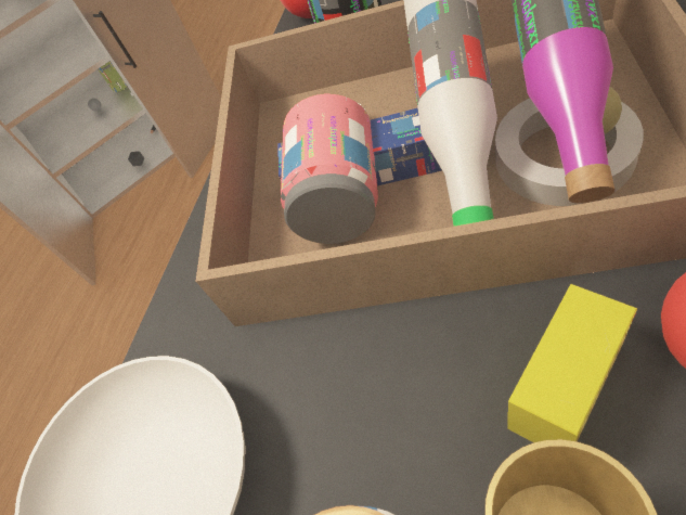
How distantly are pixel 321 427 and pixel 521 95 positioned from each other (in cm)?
36.8

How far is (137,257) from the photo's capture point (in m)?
1.73

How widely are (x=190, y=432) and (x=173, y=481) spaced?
0.122 feet

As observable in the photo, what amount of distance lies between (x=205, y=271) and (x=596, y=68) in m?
0.32

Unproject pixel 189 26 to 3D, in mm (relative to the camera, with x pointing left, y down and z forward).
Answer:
(708, -1060, 2490)

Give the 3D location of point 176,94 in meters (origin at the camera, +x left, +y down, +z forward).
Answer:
(0.539, -0.524, 1.742)

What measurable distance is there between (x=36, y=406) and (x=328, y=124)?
4.750 ft

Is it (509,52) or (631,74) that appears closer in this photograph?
(631,74)

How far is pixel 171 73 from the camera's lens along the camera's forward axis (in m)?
1.71

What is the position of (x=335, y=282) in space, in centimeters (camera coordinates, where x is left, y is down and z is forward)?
(0.6, 1.9, 41.2)

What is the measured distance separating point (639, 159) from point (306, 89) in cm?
34.8

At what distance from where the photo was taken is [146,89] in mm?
1625

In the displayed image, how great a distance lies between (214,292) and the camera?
0.42 meters

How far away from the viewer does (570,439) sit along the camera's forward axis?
0.31 meters

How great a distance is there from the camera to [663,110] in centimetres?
48.2

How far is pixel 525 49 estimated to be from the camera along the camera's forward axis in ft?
1.38

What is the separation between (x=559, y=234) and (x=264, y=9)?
2.36 m

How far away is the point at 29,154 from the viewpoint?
5.374 ft

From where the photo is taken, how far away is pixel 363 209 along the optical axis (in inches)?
17.43
